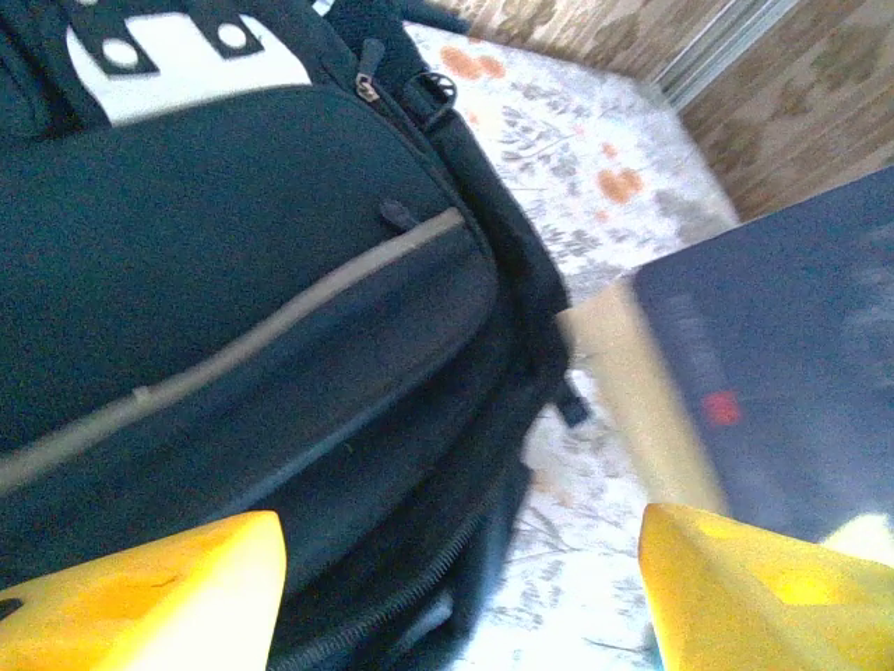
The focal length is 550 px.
Operator: What would it take, sideways and vertically, for the arm to point at the zip near (345, 636)? [centimeters]
Robot: Move the gripper 4 cm left and 9 cm down.
Operator: Is 20 cm more than the distance from the fingertips to the bag near (281, 292)? Return a boolean.
Robot: True
Operator: Tell me whether the jaws would still fall short of the zip near (345, 636) once pushed 3 cm along their axis. Return a boolean.
Robot: True
